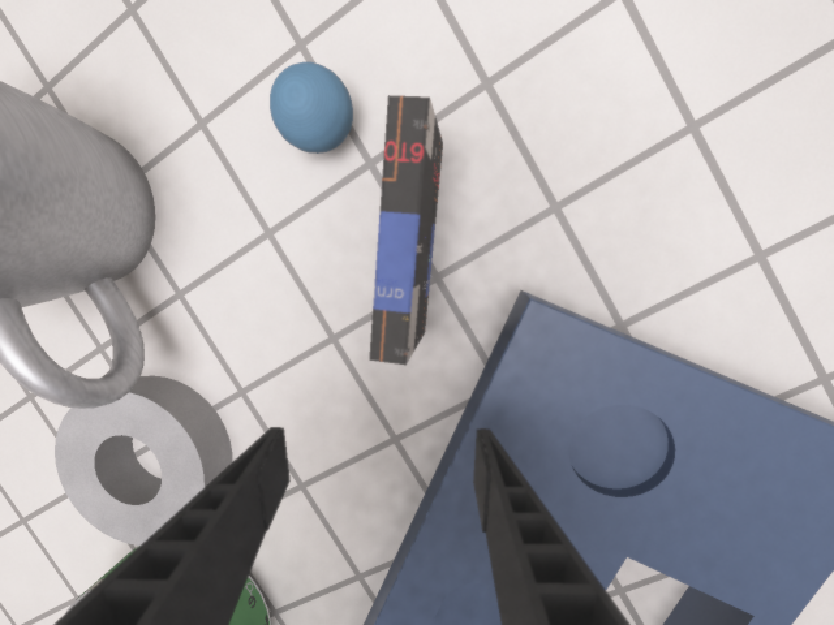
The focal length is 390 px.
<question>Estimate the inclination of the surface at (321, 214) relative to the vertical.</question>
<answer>90 deg</answer>
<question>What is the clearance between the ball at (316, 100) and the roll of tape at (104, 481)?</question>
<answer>11 cm</answer>
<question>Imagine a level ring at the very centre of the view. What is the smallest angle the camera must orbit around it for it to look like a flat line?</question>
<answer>78 deg</answer>
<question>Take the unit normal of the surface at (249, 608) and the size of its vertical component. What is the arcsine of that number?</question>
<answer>0 deg</answer>
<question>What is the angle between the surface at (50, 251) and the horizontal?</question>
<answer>86 deg</answer>
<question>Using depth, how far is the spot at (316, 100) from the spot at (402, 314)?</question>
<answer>7 cm</answer>
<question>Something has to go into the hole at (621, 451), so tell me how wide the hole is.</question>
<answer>3 cm</answer>
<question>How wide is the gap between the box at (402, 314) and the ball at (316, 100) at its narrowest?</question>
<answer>2 cm</answer>
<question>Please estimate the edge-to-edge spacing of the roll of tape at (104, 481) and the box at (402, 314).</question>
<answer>9 cm</answer>
